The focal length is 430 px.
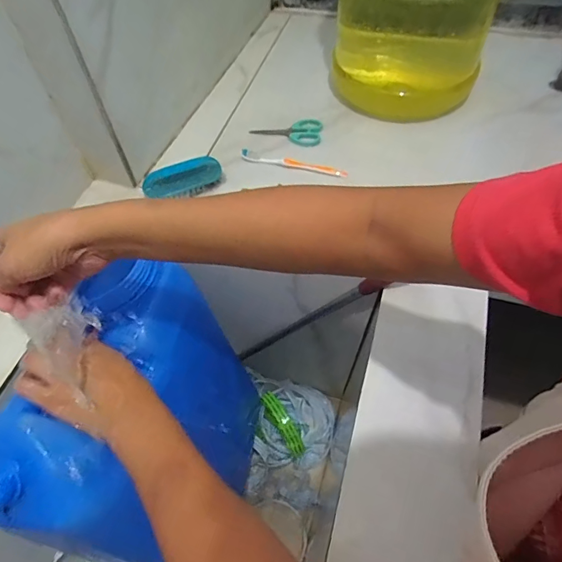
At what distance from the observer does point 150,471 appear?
0.338m

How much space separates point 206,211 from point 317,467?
65.0 centimetres

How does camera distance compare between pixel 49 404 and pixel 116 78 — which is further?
pixel 116 78

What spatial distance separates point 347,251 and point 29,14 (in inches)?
18.06

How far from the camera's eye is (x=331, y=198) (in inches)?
12.98

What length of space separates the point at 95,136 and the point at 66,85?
3.09 inches

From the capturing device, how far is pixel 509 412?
0.538m

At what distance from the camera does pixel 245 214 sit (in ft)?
1.084

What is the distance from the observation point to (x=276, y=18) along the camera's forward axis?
3.200 feet

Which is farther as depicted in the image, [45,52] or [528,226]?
[45,52]

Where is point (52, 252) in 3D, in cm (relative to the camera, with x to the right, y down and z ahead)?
(-17.1, -2.1, 32.3)

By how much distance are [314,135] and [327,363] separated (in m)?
0.462

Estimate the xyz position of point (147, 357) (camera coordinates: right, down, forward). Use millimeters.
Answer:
(-150, 87, 487)

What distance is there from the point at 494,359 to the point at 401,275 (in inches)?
11.70

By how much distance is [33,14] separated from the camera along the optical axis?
483mm

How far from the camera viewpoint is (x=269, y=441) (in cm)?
83.6

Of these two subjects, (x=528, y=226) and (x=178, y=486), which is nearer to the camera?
(x=528, y=226)

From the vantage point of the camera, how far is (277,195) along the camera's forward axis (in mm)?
335

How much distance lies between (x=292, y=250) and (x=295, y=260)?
0.035ft

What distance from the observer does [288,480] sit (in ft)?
2.645

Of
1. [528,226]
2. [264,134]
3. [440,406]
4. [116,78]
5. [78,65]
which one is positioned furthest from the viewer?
[264,134]

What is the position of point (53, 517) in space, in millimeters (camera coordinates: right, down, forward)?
(-202, 209, 383)

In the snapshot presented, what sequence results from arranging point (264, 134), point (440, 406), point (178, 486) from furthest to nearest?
point (264, 134)
point (440, 406)
point (178, 486)
